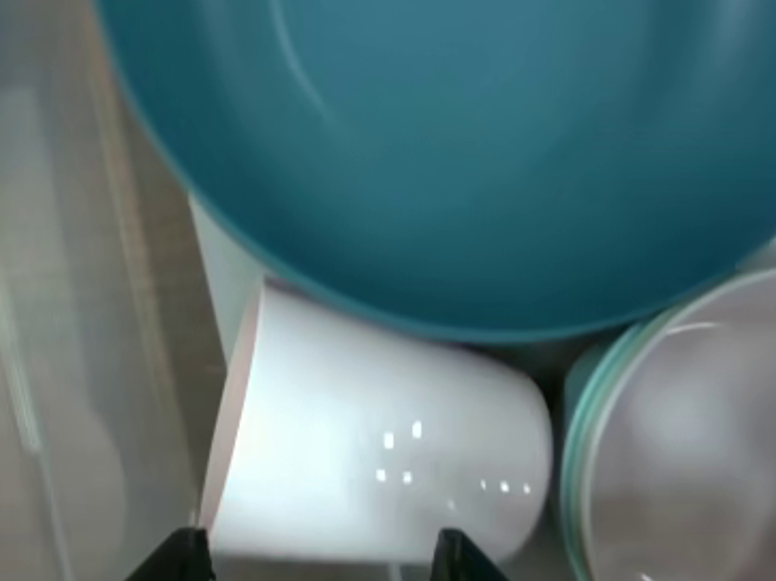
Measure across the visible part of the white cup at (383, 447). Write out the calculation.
Real size ≈ 5.7 cm
Endpoints: (358, 560), (409, 337)
Apparent size = √((409 − 358)² + (560 − 337)²) = 229 px
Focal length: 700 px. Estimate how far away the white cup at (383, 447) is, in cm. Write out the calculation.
Distance = focal length × real size ÷ apparent size = 700 × 5.7 ÷ 229 = 17.4 cm
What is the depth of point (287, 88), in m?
0.211
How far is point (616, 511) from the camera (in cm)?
21.7
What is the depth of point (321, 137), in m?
0.214
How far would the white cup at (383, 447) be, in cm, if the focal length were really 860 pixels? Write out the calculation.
Distance = focal length × real size ÷ apparent size = 860 × 5.7 ÷ 229 = 21.4 cm
